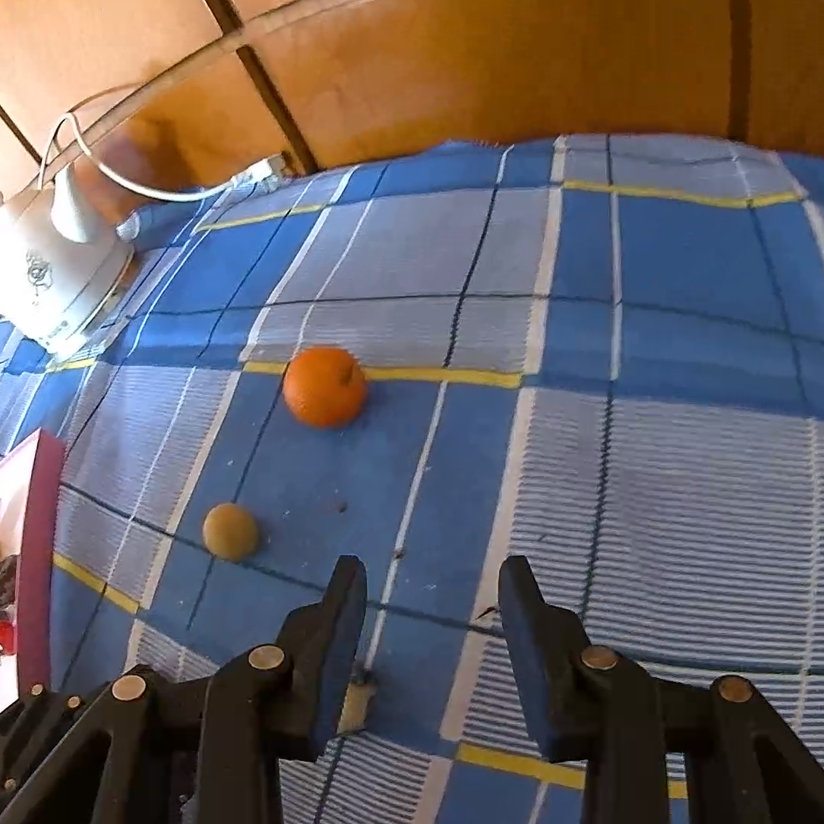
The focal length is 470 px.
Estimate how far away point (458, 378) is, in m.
0.216
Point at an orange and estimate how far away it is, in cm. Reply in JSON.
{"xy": [325, 381], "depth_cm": 20.3}
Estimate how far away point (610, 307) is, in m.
0.209
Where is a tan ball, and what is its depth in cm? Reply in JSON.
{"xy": [232, 531], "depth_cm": 19.3}
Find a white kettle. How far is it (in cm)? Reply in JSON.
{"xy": [51, 264], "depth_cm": 30.1}
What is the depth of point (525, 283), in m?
0.230
